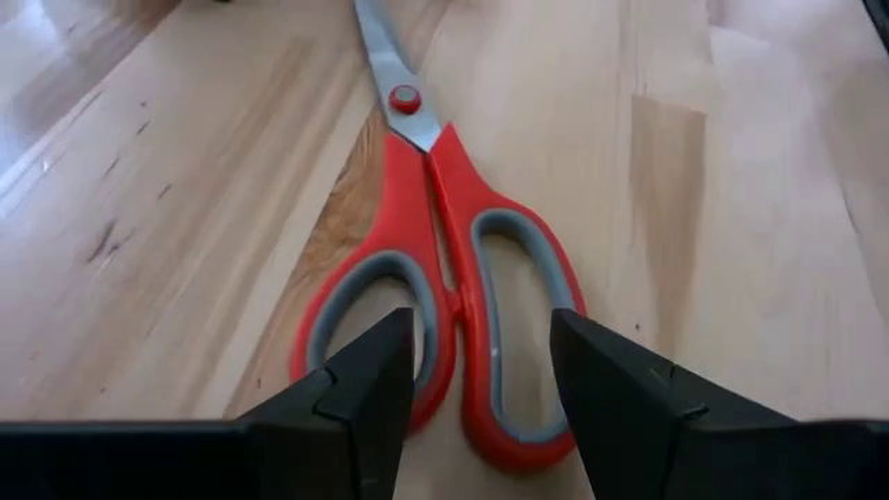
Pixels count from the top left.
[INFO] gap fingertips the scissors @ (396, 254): 3.4 cm.
